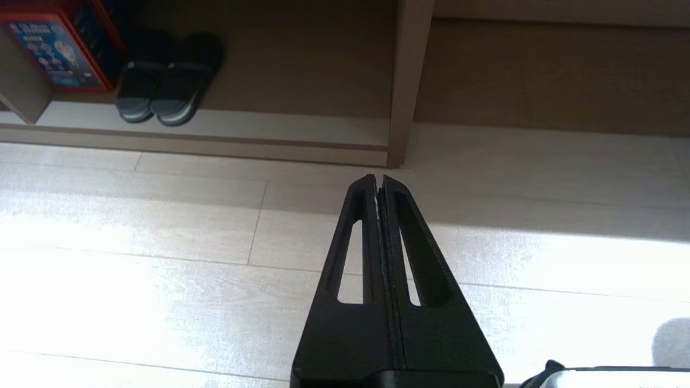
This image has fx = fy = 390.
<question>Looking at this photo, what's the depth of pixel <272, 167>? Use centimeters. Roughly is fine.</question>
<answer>That's 87 cm.</answer>
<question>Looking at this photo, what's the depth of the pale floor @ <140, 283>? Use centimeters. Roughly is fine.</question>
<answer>That's 74 cm.</answer>
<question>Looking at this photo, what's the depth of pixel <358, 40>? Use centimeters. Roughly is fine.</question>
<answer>That's 96 cm.</answer>
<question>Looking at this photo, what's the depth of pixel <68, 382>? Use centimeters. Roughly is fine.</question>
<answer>That's 65 cm.</answer>
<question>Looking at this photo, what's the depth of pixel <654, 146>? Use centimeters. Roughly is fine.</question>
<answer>That's 87 cm.</answer>
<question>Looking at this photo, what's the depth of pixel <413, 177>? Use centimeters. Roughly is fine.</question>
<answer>That's 84 cm.</answer>
